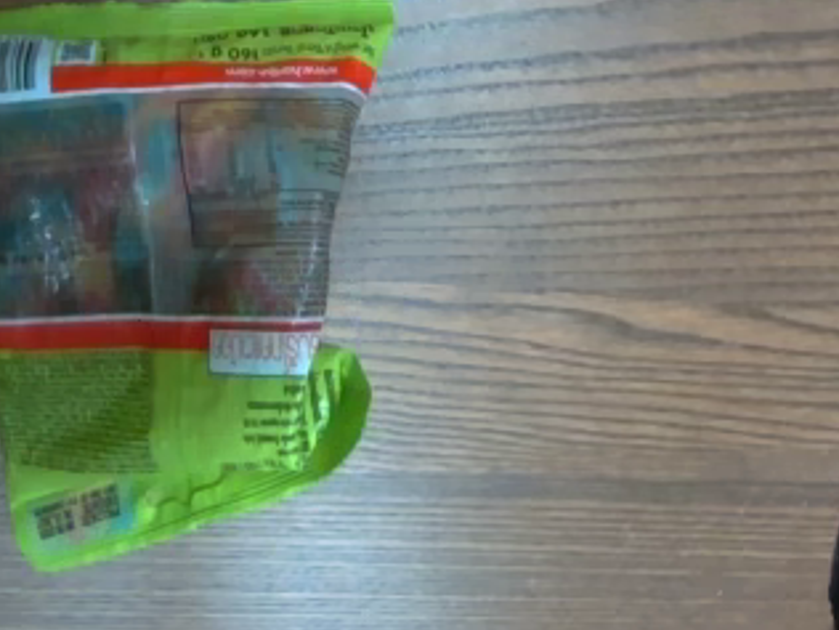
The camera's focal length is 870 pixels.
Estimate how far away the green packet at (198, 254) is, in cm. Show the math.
Physical span ≈ 15.4 cm
Opposite edges: (144, 6), (255, 507)
Apparent span = √((255 − 144)² + (507 − 6)²) = 513 px
Depth = focal length × physical span / apparent span = 870 × 15.4 / 513 = 26.1 cm
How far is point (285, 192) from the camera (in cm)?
24.1
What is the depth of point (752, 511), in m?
0.351
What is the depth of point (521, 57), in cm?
29.3
